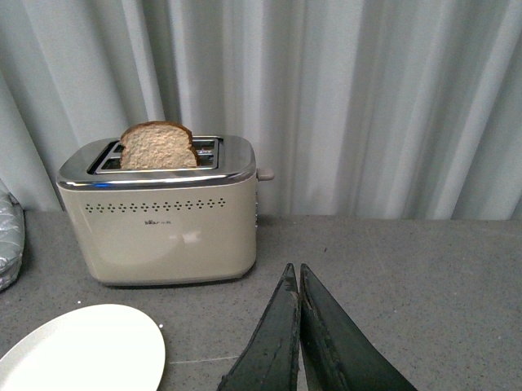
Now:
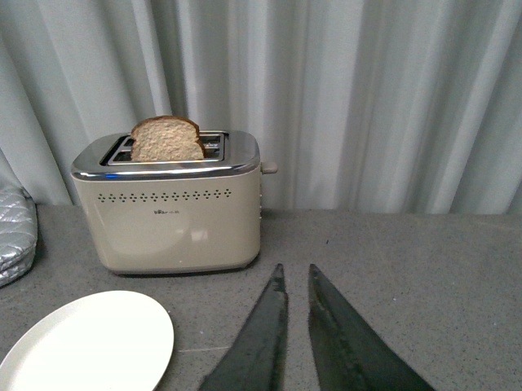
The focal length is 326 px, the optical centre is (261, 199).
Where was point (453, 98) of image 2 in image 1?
[455, 101]
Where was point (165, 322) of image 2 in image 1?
[156, 337]
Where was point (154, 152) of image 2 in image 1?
[145, 159]
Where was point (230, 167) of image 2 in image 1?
[224, 175]
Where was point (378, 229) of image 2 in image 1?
[378, 236]
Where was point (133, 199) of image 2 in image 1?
[122, 210]
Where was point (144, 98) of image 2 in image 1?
[136, 100]
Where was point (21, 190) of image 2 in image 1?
[8, 196]
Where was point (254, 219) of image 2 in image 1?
[250, 228]
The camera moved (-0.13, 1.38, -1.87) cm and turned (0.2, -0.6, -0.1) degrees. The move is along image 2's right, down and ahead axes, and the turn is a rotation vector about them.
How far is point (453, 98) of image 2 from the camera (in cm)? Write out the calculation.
In image 1: (455, 101)
Lens distortion: small
Corrected for the turn = (455, 101) rotated by (-0.2, 0.6, 0.1) degrees = (460, 102)
Disparity in x = 460 - 453 = 7 px, too small to triangulate
Estimated depth ≈ 57.4 cm
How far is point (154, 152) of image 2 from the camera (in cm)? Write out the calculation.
In image 1: (145, 159)
Lens distortion: small
Corrected for the turn = (145, 159) rotated by (-0.2, 0.6, 0.1) degrees = (149, 160)
Disparity in y = 160 - 152 = 8 px, too small to triangulate
Estimated depth ≈ 44.0 cm
